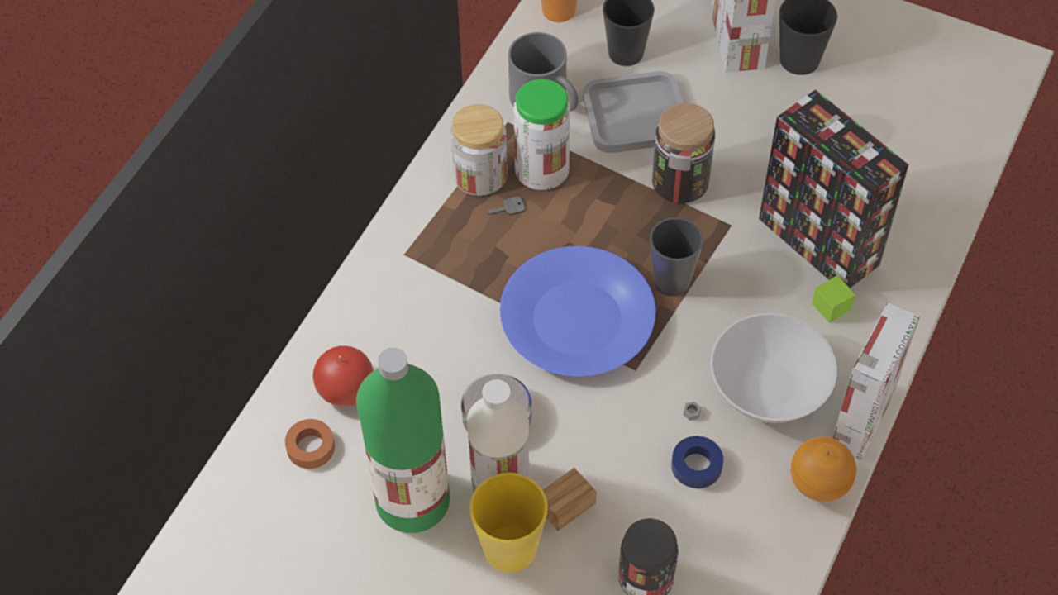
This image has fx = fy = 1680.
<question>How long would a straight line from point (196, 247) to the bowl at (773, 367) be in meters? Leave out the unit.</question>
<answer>0.82</answer>
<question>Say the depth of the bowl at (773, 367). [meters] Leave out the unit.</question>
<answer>2.07</answer>
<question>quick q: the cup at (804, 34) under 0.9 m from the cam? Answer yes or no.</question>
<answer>no</answer>
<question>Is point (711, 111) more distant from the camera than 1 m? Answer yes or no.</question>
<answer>yes</answer>
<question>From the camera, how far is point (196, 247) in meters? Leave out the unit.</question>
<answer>2.34</answer>
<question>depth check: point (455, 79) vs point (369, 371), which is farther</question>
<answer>point (455, 79)</answer>
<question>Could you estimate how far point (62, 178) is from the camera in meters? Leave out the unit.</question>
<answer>3.41</answer>
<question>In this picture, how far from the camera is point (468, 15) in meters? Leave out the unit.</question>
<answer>3.65</answer>
